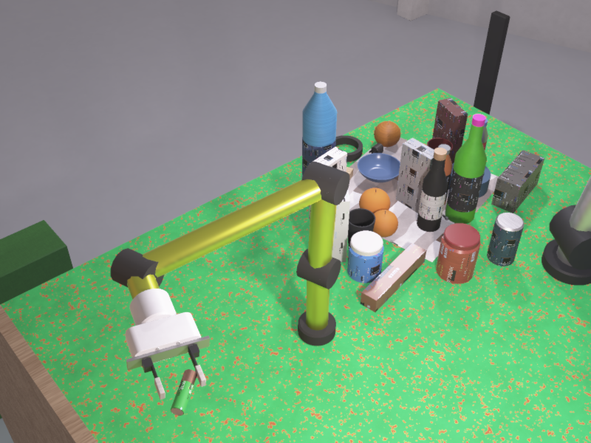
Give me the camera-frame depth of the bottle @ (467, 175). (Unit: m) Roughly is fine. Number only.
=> 1.7
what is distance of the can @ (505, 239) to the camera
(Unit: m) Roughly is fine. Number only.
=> 1.7
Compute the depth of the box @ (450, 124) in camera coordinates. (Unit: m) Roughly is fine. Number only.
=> 1.9
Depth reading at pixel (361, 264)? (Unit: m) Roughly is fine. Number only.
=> 1.6
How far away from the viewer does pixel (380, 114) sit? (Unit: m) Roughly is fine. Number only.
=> 3.9
